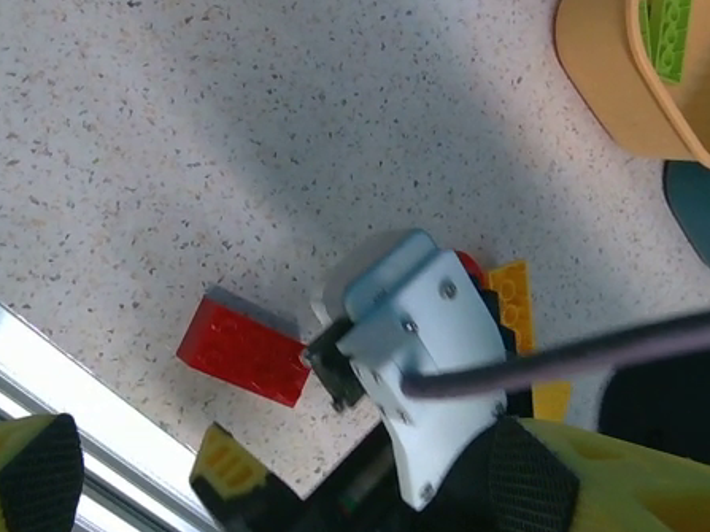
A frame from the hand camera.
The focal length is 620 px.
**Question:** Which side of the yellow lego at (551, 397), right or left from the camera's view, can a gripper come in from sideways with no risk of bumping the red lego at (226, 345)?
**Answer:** right

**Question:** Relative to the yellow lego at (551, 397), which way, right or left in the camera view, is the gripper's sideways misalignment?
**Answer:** left

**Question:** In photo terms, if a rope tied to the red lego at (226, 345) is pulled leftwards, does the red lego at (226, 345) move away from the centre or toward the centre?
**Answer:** away from the centre

